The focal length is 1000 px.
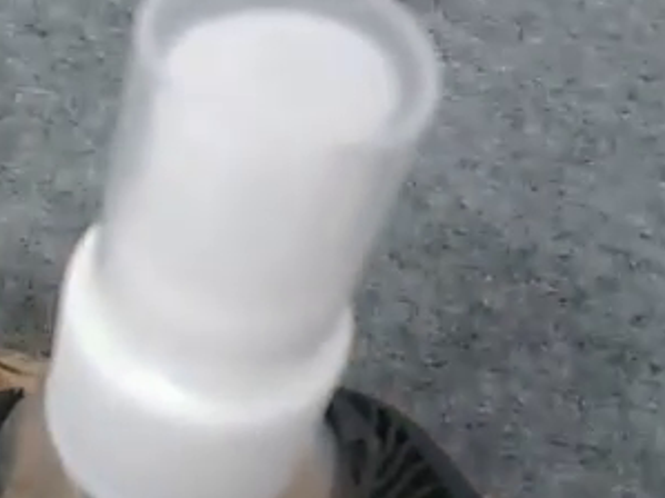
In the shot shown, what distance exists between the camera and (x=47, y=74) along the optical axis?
250 mm

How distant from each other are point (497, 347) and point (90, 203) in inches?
3.96

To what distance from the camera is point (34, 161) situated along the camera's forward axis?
237 millimetres

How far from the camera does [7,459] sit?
0.348 ft

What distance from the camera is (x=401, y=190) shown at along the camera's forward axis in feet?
0.834

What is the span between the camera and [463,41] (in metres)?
0.284

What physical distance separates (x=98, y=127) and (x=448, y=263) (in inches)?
3.63

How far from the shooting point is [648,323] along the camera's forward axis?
24.8cm

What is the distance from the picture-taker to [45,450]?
0.338ft

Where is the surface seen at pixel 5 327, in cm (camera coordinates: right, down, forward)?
(-7.2, 1.8, 21.4)

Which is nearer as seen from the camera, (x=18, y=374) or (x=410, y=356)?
(x=18, y=374)

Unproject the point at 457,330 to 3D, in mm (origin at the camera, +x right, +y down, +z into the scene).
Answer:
(28, 19, 237)

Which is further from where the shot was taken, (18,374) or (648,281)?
(648,281)

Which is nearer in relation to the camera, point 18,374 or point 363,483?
point 363,483

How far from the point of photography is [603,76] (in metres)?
0.287

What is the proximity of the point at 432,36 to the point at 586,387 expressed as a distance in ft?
0.347
